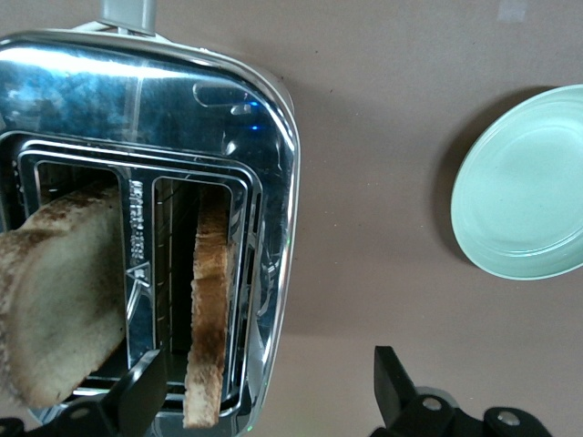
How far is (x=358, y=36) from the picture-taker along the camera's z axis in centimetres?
30.4

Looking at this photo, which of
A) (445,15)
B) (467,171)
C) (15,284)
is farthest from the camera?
(467,171)

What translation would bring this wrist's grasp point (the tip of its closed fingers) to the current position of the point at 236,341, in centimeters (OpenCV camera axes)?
(-2.3, 0.6, 3.7)

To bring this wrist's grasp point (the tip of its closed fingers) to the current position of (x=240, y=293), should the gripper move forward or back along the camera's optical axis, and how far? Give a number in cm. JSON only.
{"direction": "forward", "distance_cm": 2.3}

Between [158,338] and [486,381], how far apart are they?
45.9 centimetres

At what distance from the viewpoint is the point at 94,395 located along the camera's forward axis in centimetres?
21.0

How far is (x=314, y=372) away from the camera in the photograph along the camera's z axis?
0.454m

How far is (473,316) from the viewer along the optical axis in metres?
0.428

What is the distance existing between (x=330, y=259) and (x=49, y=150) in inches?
11.25

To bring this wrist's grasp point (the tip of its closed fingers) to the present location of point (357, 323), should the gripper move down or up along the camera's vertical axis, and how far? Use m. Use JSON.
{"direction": "down", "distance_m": 0.060}

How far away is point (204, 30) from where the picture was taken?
0.297m

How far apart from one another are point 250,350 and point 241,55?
24.3 cm

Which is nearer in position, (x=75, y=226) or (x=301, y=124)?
(x=75, y=226)

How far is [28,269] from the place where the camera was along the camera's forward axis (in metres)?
0.143

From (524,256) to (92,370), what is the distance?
0.413 meters

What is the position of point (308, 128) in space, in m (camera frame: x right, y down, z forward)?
(0.013, -0.088, 0.333)

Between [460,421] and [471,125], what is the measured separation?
1.001 ft

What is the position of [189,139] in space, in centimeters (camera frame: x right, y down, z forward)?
(-4.6, -3.6, 15.3)

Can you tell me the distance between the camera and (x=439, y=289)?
410 mm

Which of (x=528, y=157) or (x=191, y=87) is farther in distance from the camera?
(x=528, y=157)

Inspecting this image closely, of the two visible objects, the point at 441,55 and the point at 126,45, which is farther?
the point at 441,55

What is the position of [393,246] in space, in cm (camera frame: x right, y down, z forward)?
(10.9, 2.6, 38.5)

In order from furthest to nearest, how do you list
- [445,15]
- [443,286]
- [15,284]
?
[443,286] → [445,15] → [15,284]

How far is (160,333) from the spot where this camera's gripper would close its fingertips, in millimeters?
77

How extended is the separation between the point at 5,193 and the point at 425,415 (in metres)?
0.194

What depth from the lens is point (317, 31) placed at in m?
0.301

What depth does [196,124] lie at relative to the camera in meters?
0.150
